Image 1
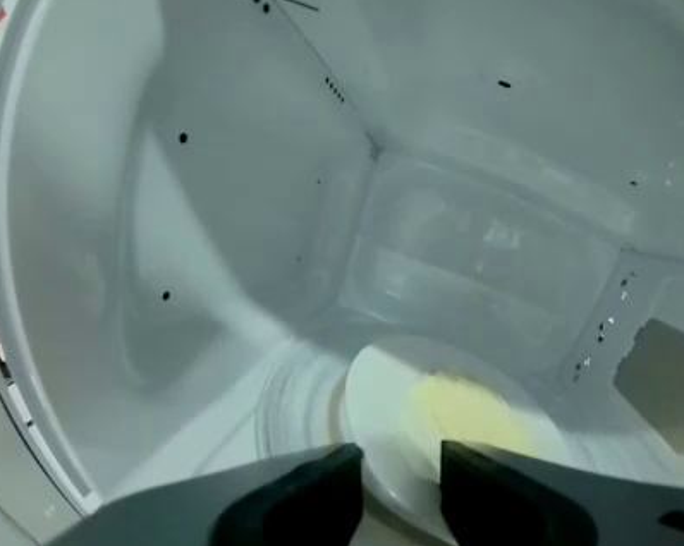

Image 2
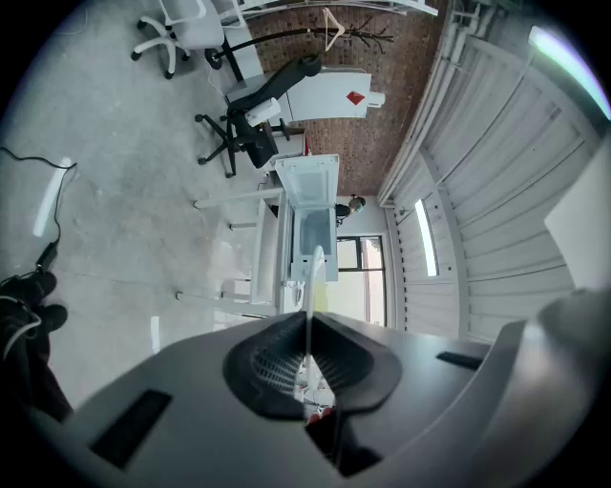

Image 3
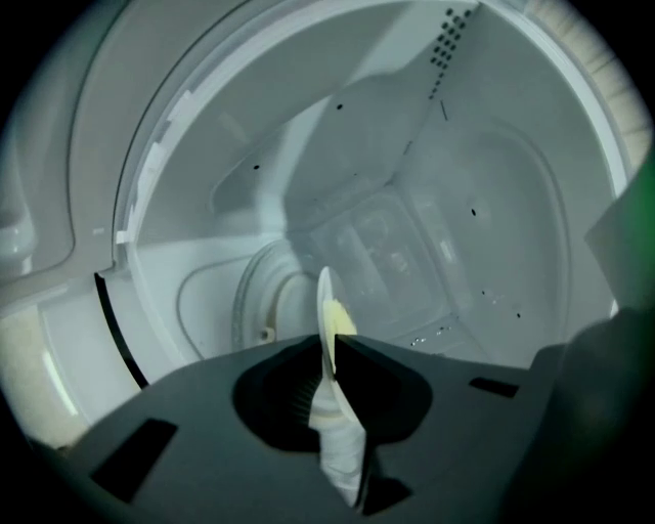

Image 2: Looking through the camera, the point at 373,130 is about 1881 mm away.
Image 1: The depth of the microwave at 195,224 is 103 mm.
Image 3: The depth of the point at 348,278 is 288 mm.
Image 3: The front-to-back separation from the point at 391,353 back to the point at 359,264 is 209 mm.
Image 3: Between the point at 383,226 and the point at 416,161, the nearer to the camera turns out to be the point at 416,161.
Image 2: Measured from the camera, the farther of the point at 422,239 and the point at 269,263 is the point at 422,239.
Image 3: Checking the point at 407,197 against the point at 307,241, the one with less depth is the point at 407,197.
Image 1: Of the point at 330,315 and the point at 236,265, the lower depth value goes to the point at 236,265.
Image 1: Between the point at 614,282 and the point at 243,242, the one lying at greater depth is the point at 614,282.
